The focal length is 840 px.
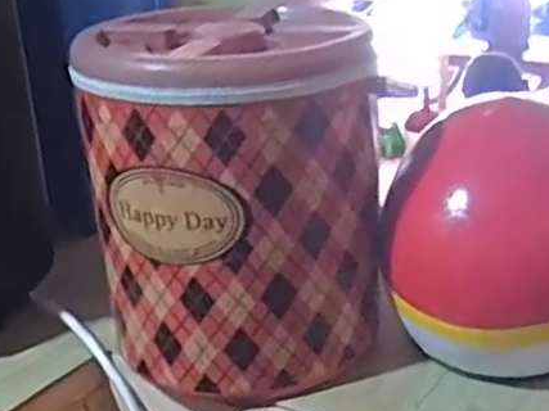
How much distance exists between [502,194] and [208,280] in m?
0.267

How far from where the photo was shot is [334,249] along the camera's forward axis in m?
0.742

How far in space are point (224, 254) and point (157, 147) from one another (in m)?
0.106

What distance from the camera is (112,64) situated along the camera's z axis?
2.358 ft

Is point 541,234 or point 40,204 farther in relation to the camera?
point 40,204

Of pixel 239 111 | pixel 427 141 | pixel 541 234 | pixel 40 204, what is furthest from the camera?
pixel 40 204

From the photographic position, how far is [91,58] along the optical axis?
0.733m

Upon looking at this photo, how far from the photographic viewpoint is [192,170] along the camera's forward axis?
2.256 feet

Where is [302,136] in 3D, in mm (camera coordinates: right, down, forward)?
(23, -56, 689)

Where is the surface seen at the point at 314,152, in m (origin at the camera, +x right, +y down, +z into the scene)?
(0.033, -0.044, 0.699)

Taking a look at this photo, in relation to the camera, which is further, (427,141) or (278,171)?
(427,141)

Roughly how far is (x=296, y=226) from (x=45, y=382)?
323mm

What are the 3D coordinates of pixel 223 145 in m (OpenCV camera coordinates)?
(-0.041, -0.048, 0.675)

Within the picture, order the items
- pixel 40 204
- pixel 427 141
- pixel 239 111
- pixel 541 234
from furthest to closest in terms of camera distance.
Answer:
pixel 40 204, pixel 427 141, pixel 541 234, pixel 239 111

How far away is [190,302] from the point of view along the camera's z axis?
73.7 cm

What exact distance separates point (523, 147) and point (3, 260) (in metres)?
0.549

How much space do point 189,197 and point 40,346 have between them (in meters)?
0.294

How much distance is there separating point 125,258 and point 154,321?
2.48 inches

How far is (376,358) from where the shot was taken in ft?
2.990

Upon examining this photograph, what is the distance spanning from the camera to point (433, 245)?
0.751 m

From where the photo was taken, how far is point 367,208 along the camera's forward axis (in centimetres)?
76.5

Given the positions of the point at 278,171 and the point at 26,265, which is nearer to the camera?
the point at 278,171

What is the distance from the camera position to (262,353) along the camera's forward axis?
29.64 inches
